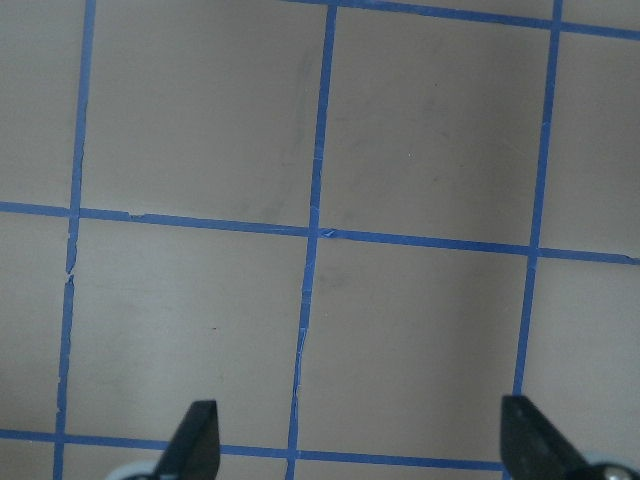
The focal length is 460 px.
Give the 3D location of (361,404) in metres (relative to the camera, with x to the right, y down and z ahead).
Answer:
(0.042, 0.172, 0.491)

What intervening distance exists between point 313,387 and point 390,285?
0.134 metres

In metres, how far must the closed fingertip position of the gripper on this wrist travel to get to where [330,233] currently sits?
0.329

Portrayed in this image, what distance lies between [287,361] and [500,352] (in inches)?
8.94

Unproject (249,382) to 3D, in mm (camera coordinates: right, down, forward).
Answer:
(-75, 147, 484)

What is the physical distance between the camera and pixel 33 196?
0.467 metres

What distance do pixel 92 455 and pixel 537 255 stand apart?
51.1 cm

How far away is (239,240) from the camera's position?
0.479m

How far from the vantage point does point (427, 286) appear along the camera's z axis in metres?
0.490

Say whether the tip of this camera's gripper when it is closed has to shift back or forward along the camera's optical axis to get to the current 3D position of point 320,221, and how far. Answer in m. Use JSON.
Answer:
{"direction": "forward", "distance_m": 0.322}

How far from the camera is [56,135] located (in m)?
0.466

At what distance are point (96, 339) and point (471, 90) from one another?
46.5 cm

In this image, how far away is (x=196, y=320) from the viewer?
480 millimetres

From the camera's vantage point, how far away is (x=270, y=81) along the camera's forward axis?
0.474 meters

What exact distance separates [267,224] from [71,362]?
0.246 meters

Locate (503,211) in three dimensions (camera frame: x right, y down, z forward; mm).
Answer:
(192, -32, 490)

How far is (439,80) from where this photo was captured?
0.481 metres

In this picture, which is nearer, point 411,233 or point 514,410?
point 514,410

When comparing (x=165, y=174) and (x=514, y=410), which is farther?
(x=165, y=174)

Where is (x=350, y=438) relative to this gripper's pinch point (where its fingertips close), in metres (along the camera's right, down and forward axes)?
(0.019, 0.151, 0.331)

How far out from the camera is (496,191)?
1.605 feet

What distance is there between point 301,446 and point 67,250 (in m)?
0.315

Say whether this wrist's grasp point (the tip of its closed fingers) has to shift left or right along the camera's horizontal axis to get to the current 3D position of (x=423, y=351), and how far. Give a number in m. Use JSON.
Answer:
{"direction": "right", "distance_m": 0.096}

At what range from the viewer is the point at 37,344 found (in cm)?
47.2

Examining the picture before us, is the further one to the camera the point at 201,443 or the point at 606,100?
the point at 606,100
